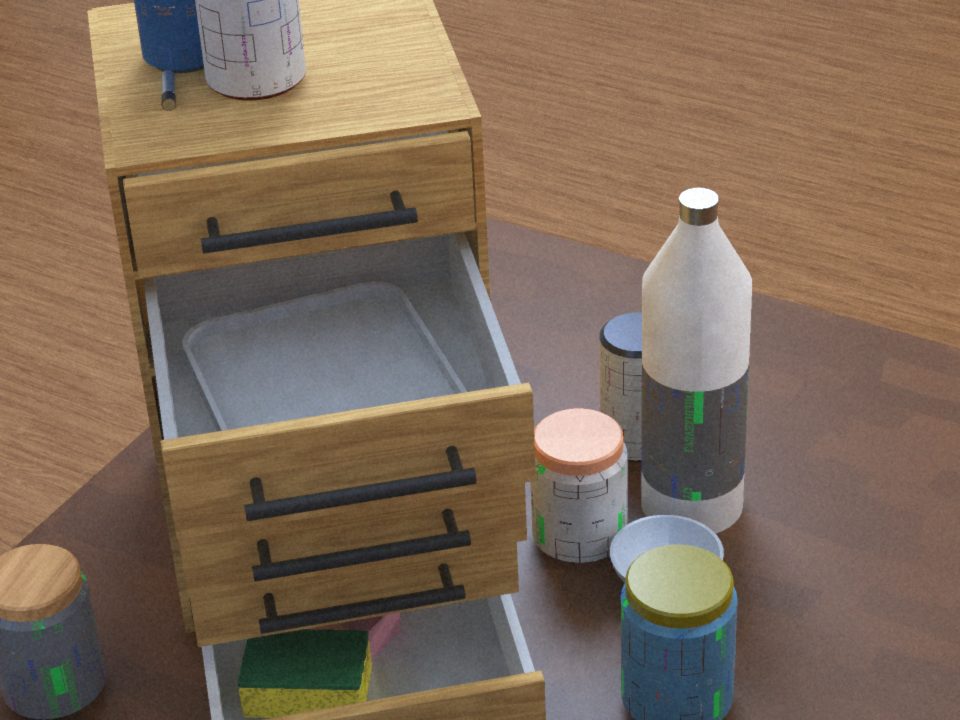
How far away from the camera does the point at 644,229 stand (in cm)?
365.5

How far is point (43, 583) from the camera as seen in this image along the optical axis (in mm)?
1577

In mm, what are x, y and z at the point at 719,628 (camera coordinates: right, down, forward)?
(176, 197, 1525)

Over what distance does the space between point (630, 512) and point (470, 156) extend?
44.4 cm

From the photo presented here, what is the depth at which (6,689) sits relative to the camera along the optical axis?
161.7cm

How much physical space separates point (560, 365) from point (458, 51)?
7.672 ft

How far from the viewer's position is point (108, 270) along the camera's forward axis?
3623mm

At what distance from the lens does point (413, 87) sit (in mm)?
1515

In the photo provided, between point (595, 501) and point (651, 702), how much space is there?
0.200 meters

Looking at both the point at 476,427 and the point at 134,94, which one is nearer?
the point at 476,427

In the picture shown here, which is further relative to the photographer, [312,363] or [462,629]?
[462,629]

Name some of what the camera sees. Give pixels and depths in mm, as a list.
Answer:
- bottle (695, 370): 1664 mm
- jar (678, 635): 1519 mm

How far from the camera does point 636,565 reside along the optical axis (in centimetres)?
155.5

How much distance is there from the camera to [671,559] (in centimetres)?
155.9

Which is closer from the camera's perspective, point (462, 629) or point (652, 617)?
point (652, 617)

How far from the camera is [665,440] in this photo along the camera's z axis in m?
1.718

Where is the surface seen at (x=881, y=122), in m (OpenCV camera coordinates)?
(0.758, -0.448, 3.919)

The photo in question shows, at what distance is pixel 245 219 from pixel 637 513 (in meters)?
0.501
